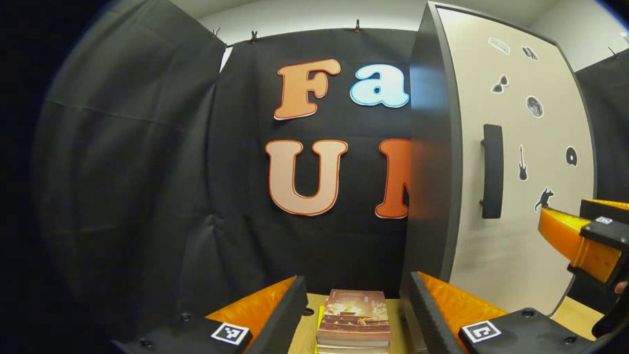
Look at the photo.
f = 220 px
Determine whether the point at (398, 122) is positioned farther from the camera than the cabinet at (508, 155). yes
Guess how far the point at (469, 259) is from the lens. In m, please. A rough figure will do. Around 0.26m.
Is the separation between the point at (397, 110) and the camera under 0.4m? no
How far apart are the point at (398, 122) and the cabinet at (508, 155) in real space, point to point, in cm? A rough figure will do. Estimated: 53cm.
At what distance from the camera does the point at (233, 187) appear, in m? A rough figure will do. It's 0.88m away.
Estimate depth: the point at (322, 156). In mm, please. Somewhere near 795mm.
